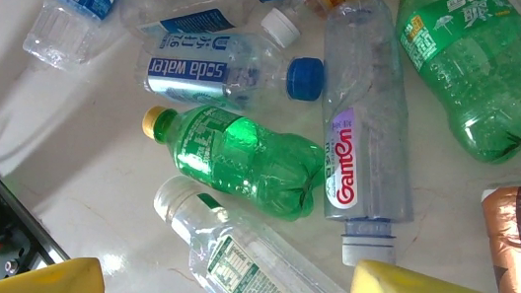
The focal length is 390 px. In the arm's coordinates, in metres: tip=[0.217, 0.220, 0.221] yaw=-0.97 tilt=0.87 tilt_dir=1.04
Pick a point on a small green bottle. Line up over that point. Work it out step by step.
Small green bottle: at (239, 154)
Where the gripper would land: (358, 265)
Offset right in the picture ≈ -0.067 m
Offset up in the picture ≈ 0.076 m
Picture right, in the arm's axes = (cos(yaw), sin(yaw)) = (cos(-0.97), sin(-0.97)) = (0.565, -0.825)
Picture up, in the arm's axes = (-sin(yaw), cos(yaw)) = (0.825, 0.565)
Move = offset right × picture right + offset up × picture up = -0.067 × (0.565, -0.825) + 0.076 × (0.825, 0.565) = (0.025, 0.098) m
Target = tip + move = (0.217, 0.220) + (0.025, 0.098) = (0.242, 0.318) m
Length of the move = √(0.025² + 0.098²) = 0.101 m
Lined up already (within 0.02 m)? 0.101 ≥ 0.02, so no
